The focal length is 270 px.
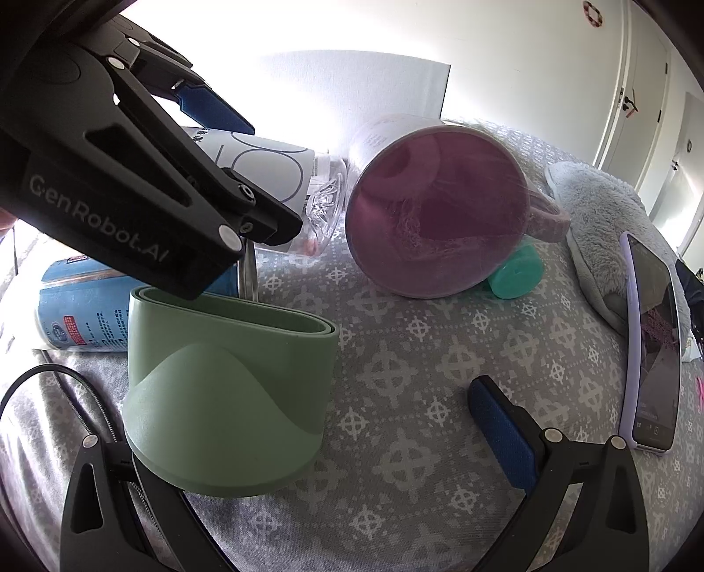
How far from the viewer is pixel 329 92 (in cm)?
17.7

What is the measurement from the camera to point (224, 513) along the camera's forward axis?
8.3cm

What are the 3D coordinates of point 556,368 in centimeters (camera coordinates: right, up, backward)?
(13.3, -4.5, -12.8)

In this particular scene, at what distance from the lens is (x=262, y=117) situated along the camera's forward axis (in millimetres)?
187

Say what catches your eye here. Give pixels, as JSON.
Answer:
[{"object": "grey plush cushion", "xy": [594, 207]}, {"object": "teal bottle", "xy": [515, 273]}, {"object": "green oval container", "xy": [229, 374]}, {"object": "black cable", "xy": [48, 367]}, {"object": "phone", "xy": [650, 343]}, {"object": "blue packet", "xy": [84, 316]}]

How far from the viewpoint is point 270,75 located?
0.16 m

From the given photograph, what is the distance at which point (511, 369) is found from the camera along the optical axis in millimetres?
131

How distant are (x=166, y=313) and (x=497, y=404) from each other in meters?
0.12

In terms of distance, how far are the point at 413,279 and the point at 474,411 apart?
8.2cm

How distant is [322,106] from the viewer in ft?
0.61

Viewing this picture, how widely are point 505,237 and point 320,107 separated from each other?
0.18 metres

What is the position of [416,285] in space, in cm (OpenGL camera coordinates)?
(4.1, 0.7, -15.4)

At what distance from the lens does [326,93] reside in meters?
0.18

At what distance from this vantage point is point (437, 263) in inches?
6.24
